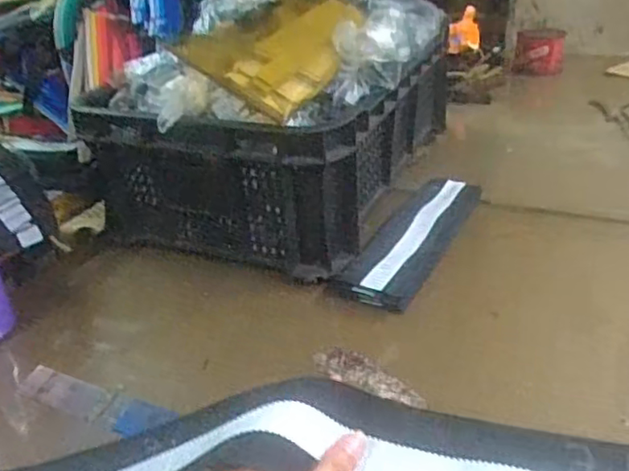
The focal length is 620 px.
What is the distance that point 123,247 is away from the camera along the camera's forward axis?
804 mm

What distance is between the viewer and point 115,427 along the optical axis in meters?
0.47

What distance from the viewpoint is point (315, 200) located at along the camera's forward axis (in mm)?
677

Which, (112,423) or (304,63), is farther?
(304,63)

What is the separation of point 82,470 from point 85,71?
0.57 m

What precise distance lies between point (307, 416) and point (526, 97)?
1.25m

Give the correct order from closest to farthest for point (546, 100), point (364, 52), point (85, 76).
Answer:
point (364, 52) < point (85, 76) < point (546, 100)

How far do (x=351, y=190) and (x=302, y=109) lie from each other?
0.11m

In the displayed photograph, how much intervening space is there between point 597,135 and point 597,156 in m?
0.09

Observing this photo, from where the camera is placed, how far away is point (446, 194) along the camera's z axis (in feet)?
2.77

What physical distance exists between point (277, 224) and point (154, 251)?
0.18m

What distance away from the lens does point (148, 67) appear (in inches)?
28.63

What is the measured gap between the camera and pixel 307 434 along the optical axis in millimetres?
368

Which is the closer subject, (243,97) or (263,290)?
(243,97)

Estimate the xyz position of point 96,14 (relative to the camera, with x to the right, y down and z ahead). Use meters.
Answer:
(-0.295, -0.298, 0.834)

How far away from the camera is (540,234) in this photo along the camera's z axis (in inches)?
30.92

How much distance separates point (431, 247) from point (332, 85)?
227 millimetres

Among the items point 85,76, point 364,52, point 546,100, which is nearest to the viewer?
point 364,52

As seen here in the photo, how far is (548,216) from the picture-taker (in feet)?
2.70

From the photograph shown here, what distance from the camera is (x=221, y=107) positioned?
677 mm

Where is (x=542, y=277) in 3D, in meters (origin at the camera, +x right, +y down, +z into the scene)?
(0.258, 0.048, 0.699)

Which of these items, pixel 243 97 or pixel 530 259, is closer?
pixel 243 97

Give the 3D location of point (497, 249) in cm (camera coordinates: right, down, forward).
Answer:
(22.3, 1.7, 75.2)
